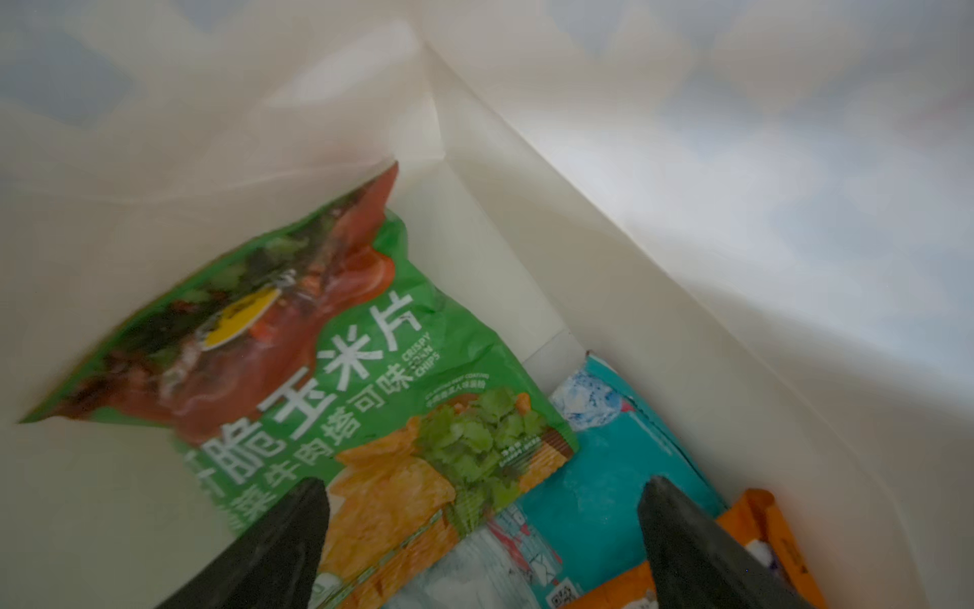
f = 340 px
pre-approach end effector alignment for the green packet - 5.1cm to the left and 3.0cm up
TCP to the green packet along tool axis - 1.8cm
